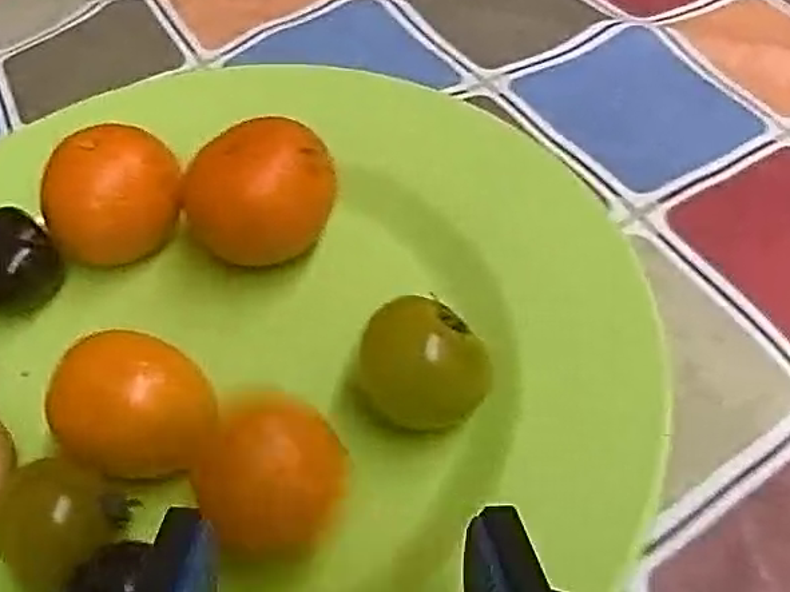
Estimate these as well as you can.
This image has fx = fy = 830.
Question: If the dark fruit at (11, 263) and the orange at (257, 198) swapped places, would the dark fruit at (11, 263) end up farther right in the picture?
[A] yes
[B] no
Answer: [A] yes

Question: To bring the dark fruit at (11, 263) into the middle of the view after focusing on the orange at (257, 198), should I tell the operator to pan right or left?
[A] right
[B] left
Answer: [B] left

